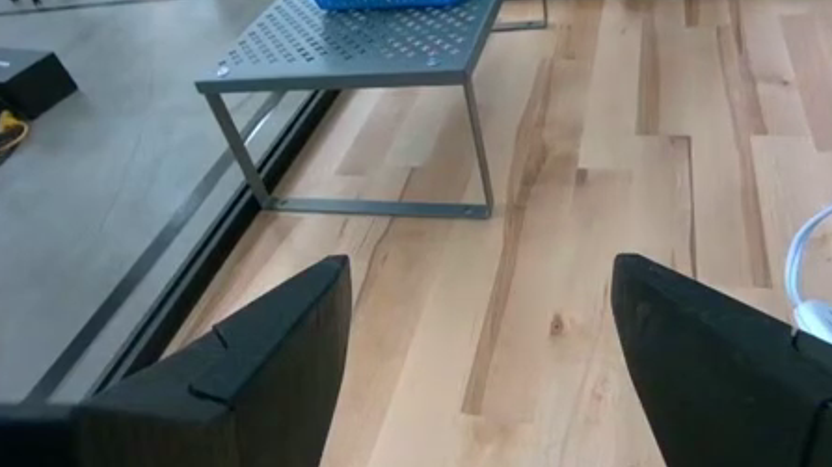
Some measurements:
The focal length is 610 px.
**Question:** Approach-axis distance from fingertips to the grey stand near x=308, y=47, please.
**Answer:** Approximately 369 mm.

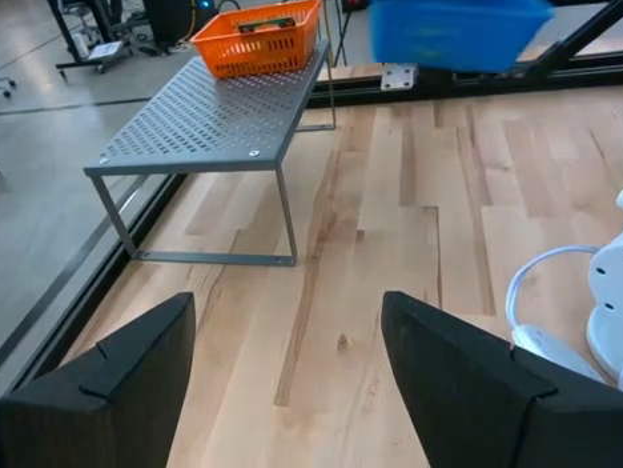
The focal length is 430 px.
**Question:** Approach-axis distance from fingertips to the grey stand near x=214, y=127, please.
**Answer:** Approximately 377 mm.

